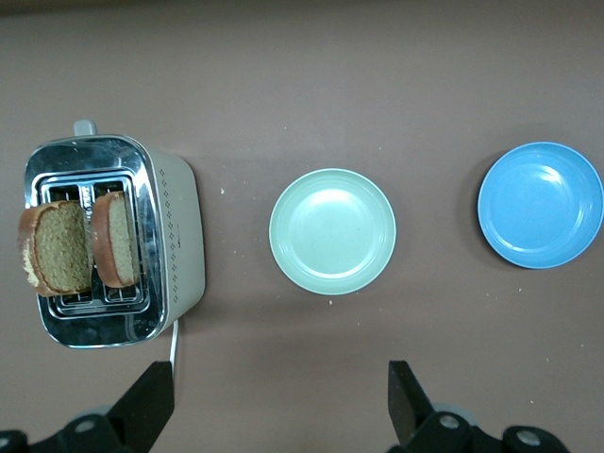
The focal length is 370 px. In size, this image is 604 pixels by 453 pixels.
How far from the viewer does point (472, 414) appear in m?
0.61

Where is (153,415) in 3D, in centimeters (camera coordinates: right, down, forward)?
(-5.5, 6.7, 13.1)

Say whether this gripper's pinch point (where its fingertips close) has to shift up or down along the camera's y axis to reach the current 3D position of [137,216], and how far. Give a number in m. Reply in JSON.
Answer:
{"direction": "up", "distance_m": 0.078}

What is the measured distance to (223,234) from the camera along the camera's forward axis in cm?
60.0

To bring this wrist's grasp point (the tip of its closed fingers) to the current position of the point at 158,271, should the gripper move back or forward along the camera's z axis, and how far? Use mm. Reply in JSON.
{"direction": "forward", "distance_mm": 262}

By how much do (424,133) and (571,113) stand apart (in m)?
0.24

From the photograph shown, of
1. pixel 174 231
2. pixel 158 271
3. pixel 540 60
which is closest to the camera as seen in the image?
pixel 158 271

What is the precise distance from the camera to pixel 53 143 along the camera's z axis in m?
0.41

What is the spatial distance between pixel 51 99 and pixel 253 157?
0.34 meters

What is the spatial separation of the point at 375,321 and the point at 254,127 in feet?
1.22

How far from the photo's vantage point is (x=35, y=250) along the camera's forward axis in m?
0.37

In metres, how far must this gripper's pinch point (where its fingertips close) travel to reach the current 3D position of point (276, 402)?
0.50

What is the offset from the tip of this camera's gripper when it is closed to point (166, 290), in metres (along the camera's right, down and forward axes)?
(-0.154, 0.009, 0.269)

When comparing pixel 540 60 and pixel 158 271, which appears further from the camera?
pixel 540 60

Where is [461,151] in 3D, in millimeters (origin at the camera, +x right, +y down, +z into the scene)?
(252, -127, 585)

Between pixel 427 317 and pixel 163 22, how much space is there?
2.110ft

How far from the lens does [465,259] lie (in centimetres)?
59.3

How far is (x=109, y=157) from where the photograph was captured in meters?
0.41

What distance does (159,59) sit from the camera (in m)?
0.59

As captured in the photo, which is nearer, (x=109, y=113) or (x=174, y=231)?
(x=174, y=231)

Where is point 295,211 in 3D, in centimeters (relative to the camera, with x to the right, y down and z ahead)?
(-1.5, -3.0, 58.7)

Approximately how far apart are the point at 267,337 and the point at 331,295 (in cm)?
12.7

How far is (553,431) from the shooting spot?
60.7cm

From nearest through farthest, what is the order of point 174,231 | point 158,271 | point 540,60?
point 158,271
point 174,231
point 540,60

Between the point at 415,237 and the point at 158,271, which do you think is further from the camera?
the point at 415,237

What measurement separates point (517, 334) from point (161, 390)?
0.62 m

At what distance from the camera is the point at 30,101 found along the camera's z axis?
0.59 metres
